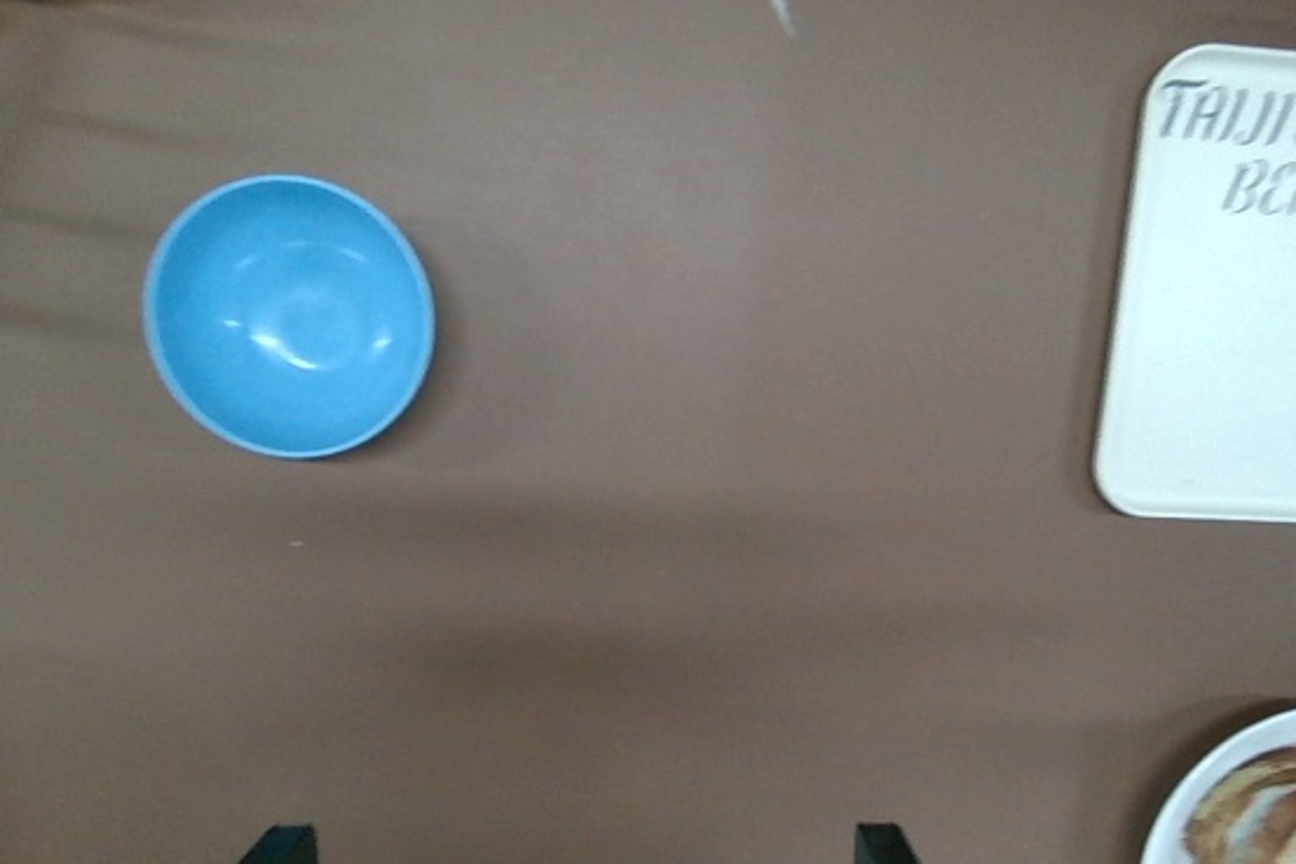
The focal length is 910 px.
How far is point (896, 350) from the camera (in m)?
0.517
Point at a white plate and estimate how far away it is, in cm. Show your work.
Location: (1245, 406)
Opposite edges: (1240, 519), (1258, 49)
Size in the image = √((1258 - 1240)² + (519 - 49)²) = 470 px
True size ≈ 26.9 cm
Distance = focal length × true size / size in the image = 910 × 26.9 / 470 = 52.1 cm
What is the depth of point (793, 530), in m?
0.530
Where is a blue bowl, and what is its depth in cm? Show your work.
Location: (289, 296)
Opposite edges: (146, 317), (432, 317)
Size in the image = 432 - 146 = 286 px
True size ≈ 13.6 cm
Distance = focal length × true size / size in the image = 910 × 13.6 / 286 = 43.3 cm
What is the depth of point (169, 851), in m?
0.532
